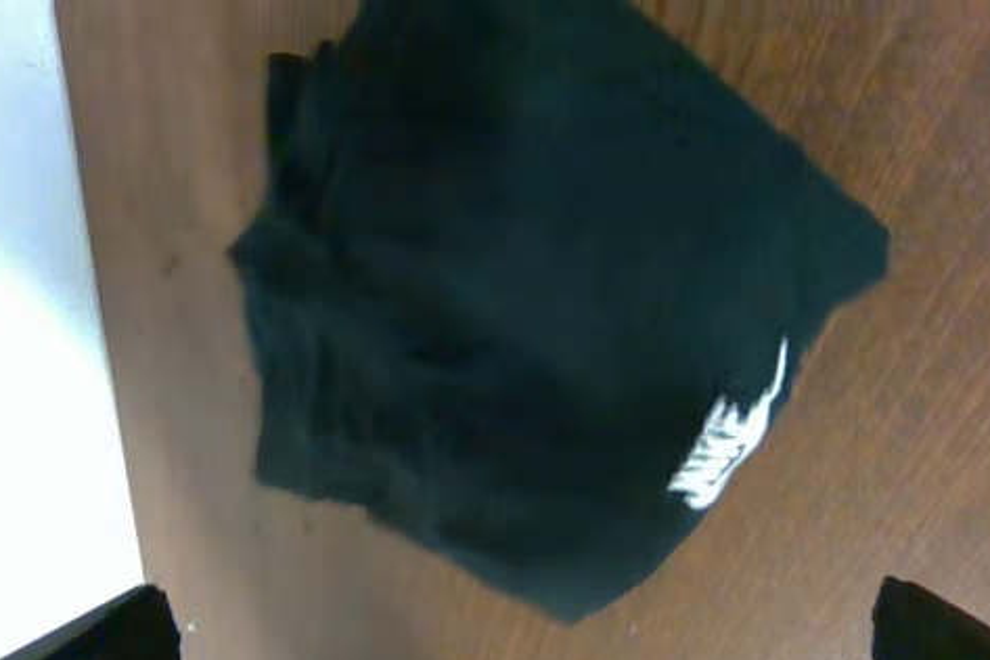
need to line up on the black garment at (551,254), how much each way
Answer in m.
0.011 meters to the right, 0.034 meters up
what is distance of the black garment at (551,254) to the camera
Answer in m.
0.145 meters
